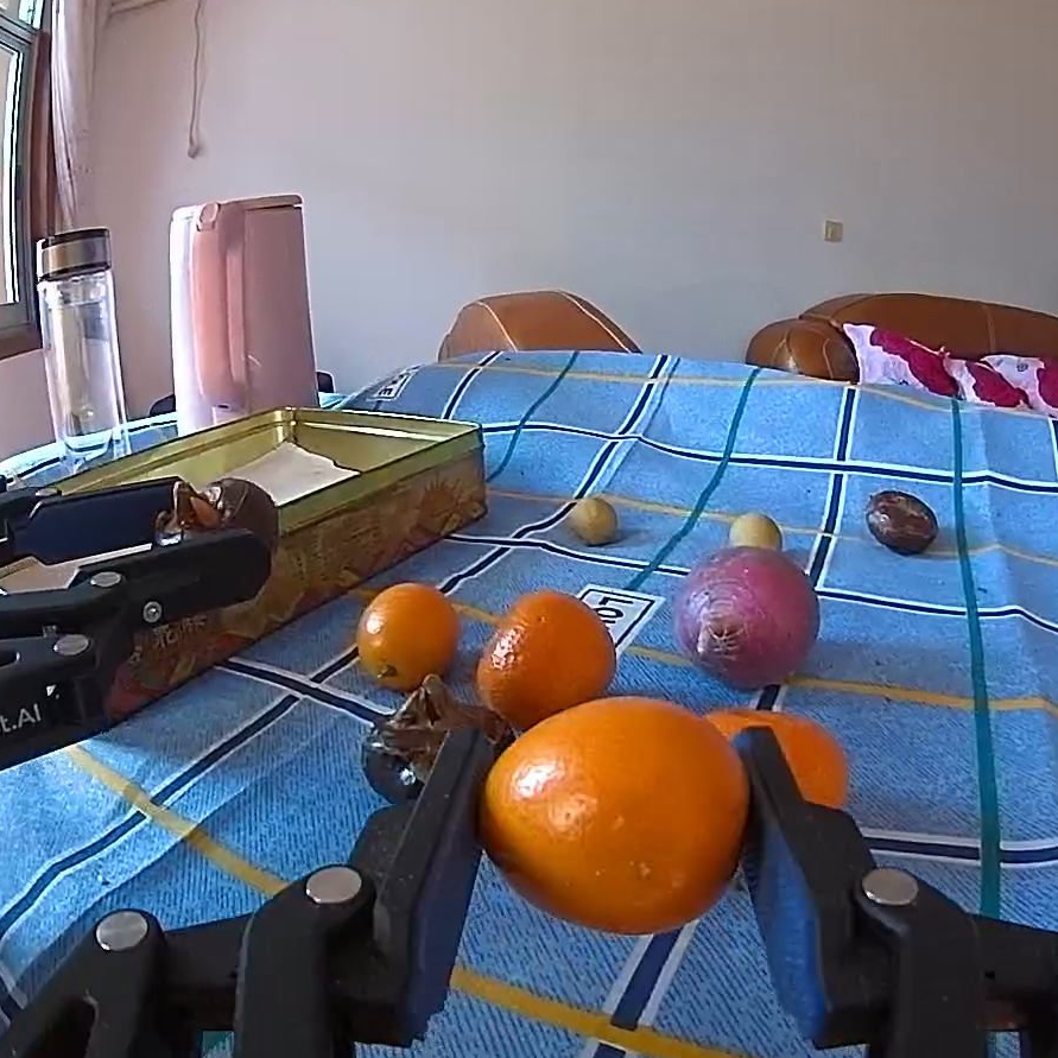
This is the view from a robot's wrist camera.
(1) From the camera's view, a person staring at the dark fruit at <903, 519> hears 'look at the bottle at <71, 263>'. Which way do they turn, right or left?
Solution: left
(2) Sweeping a sheet leftward across the whole view, which ends up covered last: the bottle at <71, 263> or the pink kettle at <236, 257>?
Solution: the bottle
(3) If the photo were rotated 90 degrees clockwise, would the pink kettle at <236, 257> appear above or below the small orange at <612, 819>?
Solution: above
(4) In a swap of the dark fruit at <903, 519> and the small orange at <612, 819>, is the small orange at <612, 819>'s trip across the image toward the right or left?
Solution: right
(5) Starting at the camera, which would the arm touch after the longer straight move, the small orange at <612, 819> or the pink kettle at <236, 257>?
Solution: the pink kettle
